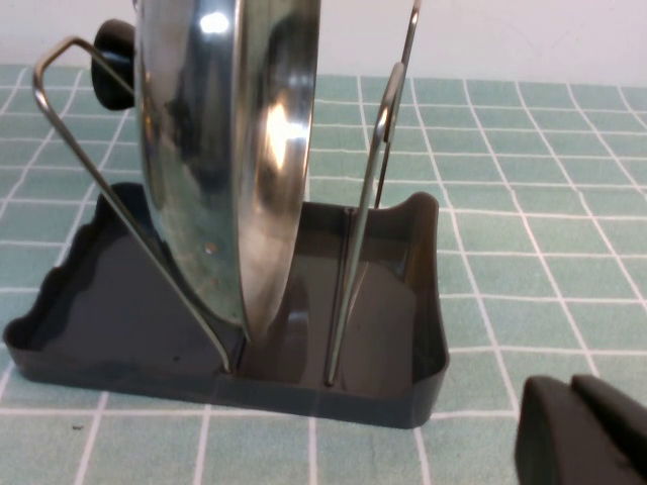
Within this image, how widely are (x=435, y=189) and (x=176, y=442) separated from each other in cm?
30.7

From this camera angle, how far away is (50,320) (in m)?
0.373

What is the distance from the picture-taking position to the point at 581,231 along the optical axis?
19.24 inches

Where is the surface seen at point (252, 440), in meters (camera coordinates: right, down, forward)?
(-0.036, 0.096, 0.321)

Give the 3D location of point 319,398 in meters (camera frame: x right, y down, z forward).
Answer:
(-0.001, 0.075, 0.324)

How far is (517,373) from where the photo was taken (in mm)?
371

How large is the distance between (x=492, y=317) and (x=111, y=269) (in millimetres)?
256

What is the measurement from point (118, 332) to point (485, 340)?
0.227 meters

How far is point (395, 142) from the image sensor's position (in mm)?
579

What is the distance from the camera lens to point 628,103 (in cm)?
67.2

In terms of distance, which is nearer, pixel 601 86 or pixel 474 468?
pixel 474 468

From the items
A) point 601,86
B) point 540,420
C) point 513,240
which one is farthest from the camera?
point 601,86

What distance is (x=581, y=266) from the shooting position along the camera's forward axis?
456 millimetres

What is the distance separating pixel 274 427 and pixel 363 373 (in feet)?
0.209

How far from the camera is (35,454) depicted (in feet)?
1.014

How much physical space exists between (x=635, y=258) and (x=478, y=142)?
0.184 metres

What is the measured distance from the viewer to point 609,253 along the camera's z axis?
1.544 feet

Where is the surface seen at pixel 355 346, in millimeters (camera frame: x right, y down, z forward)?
(21, 55, 376)

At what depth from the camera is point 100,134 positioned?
545 mm

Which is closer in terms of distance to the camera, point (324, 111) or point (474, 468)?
point (474, 468)

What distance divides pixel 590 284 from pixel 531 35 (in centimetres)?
34.1

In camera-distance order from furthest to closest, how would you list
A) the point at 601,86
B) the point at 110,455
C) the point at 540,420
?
the point at 601,86 → the point at 110,455 → the point at 540,420
